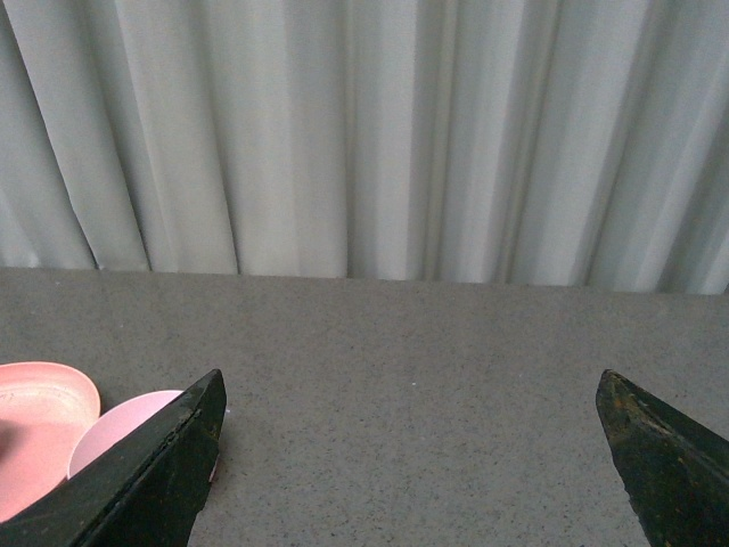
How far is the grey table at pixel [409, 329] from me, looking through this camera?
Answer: 23.6 inches.
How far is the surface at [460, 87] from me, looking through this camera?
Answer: 23.7 inches.
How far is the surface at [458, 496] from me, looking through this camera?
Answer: 15.4 inches.
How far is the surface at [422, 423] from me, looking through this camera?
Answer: 18.2 inches.
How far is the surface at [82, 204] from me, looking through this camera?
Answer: 25.4 inches.
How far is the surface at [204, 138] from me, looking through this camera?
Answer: 23.8 inches.
